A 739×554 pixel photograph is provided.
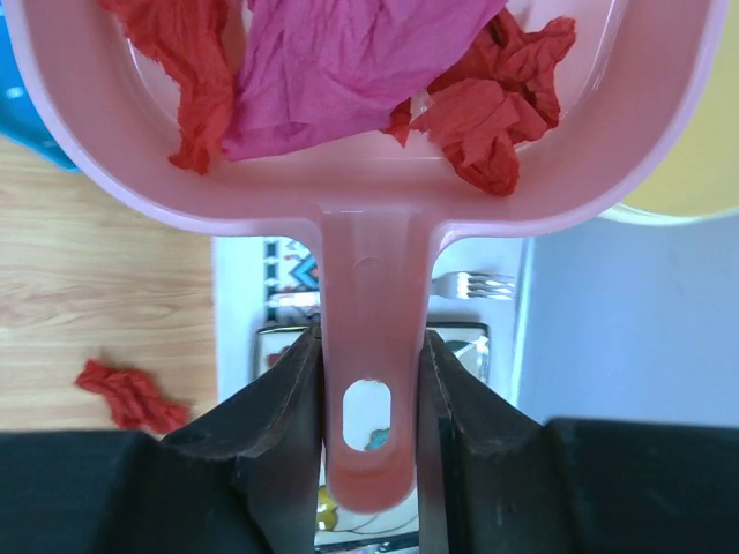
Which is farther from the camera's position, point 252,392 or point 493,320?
point 493,320

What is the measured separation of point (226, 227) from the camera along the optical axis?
4.13 inches

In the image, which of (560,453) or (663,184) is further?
(663,184)

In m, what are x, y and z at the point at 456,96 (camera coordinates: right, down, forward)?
(0.020, -0.042, 0.114)

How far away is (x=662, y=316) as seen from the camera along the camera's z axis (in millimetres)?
350

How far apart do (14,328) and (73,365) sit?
0.163 ft

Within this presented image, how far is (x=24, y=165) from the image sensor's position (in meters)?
0.352

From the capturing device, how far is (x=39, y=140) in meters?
0.334

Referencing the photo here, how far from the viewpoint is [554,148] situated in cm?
12.8

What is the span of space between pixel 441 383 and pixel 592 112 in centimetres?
8.2

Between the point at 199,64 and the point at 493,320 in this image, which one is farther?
the point at 493,320

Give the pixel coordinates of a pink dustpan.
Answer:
(368, 195)

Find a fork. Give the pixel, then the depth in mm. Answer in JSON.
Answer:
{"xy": [475, 284], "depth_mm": 458}

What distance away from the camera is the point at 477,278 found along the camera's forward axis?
45.8 centimetres

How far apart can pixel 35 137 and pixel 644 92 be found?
37.0cm

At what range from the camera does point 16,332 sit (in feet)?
1.221

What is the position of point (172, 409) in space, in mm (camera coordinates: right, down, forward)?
(-163, 109, 408)

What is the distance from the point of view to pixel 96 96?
0.349ft

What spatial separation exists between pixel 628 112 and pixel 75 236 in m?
0.381
